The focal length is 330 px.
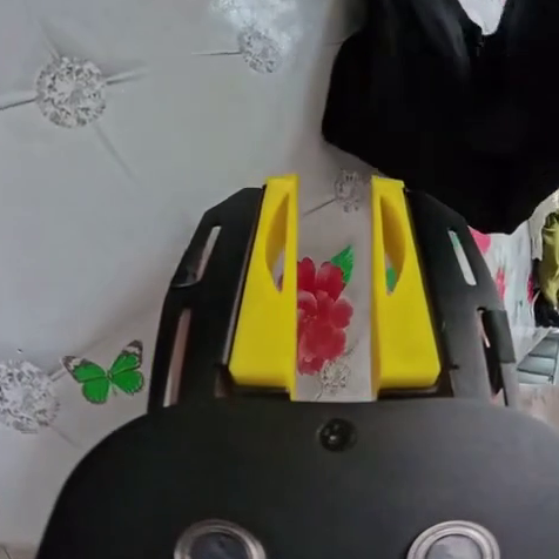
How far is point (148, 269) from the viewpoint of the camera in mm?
181

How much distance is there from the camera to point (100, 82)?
14.4cm

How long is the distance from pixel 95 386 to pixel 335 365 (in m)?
0.184

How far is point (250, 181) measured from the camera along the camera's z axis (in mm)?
212

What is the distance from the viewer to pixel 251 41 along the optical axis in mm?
191

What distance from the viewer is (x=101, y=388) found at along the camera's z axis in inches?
6.71

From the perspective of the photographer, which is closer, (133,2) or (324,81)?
(133,2)

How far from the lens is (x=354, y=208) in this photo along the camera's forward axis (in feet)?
0.907

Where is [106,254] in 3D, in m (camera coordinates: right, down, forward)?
(-0.091, -0.008, 0.165)

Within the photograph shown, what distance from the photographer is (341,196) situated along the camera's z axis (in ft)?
0.871

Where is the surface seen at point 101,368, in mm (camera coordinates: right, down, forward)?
(-96, 52, 170)

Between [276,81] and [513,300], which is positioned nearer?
[276,81]

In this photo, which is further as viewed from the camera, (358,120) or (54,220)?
(358,120)

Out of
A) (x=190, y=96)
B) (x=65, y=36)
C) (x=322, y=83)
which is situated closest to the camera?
(x=65, y=36)

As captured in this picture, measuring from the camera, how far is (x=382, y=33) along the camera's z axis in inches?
8.94

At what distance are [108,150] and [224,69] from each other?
0.092 meters

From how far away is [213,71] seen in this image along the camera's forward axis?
0.592 feet

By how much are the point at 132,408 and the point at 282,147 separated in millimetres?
194

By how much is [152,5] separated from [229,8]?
5.8 cm

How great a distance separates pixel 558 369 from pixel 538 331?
1157mm

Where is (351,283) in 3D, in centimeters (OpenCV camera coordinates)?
(6.1, 0.5, 28.4)

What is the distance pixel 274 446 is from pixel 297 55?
0.841 ft

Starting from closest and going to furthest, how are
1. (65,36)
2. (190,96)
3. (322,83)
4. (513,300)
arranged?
(65,36) < (190,96) < (322,83) < (513,300)
